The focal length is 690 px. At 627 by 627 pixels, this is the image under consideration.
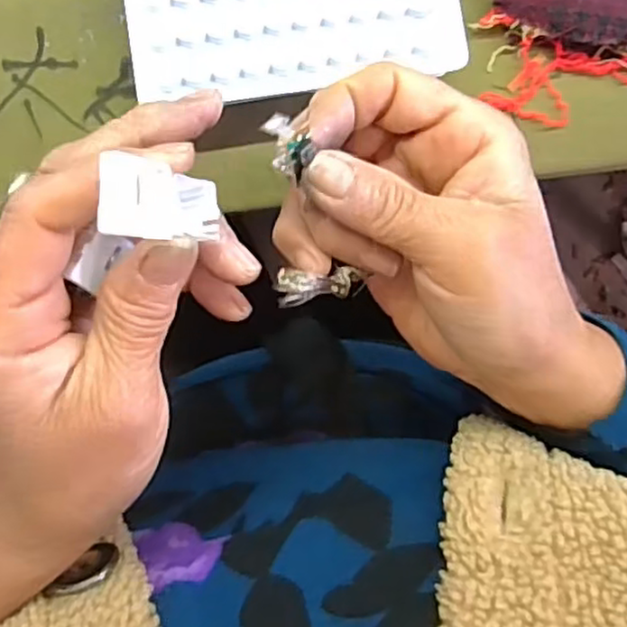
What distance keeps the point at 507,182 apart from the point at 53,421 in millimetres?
150

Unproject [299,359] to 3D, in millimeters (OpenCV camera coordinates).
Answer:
(-8, 21, 396)

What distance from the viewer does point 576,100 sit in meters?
0.291

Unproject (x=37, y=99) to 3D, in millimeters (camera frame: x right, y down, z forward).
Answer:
(-116, -92, 275)

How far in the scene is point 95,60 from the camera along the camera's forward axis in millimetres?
275

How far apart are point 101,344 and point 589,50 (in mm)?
236

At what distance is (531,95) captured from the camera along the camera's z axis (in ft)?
0.937

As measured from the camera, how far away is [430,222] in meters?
0.205

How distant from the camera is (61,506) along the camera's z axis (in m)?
0.214

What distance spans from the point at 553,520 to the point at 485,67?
0.178 metres

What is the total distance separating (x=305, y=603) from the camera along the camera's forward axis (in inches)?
10.08

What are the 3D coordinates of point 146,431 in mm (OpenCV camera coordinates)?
(-48, 31, 207)

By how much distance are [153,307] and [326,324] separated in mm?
215

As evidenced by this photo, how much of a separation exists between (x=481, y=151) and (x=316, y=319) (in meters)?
0.205

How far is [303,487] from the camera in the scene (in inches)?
12.07

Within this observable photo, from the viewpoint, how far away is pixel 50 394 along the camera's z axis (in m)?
0.195

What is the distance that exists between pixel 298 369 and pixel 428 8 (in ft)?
0.681

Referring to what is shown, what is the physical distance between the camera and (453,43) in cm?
26.0
